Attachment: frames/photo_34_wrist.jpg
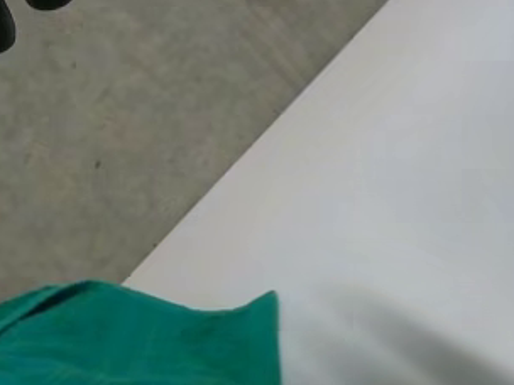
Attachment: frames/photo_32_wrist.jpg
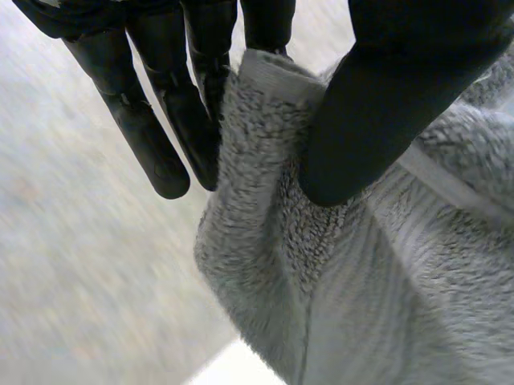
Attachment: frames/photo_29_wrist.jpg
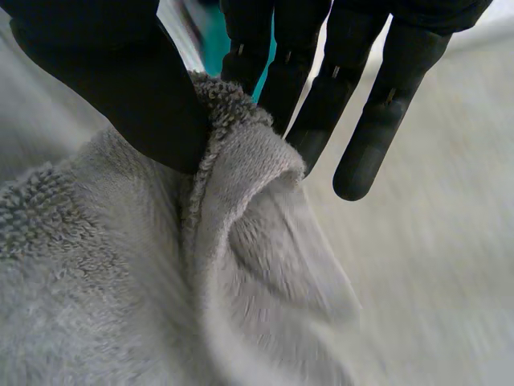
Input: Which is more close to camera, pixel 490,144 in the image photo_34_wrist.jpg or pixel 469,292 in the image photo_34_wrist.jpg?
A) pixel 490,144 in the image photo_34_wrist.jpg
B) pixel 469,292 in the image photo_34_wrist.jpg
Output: B)
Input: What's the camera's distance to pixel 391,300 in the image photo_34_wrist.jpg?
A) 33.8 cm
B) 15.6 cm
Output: A)
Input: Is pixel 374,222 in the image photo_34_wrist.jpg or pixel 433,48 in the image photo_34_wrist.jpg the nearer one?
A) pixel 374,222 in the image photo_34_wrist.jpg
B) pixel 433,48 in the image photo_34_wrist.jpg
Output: A)
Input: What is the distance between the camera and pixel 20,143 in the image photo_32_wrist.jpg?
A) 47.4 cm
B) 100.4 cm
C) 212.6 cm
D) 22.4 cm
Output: A)
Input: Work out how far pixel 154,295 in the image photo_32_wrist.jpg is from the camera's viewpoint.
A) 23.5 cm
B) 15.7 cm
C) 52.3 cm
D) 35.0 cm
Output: C)
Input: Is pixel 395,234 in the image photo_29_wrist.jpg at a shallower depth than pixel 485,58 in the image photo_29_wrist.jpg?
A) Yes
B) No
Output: A)
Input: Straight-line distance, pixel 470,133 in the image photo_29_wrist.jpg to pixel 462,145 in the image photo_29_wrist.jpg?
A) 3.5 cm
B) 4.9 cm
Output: A)
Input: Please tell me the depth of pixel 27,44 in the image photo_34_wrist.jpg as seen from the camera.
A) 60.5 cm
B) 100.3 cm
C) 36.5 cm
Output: A)
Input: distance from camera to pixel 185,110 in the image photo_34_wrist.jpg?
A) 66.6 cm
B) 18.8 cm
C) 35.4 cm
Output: A)
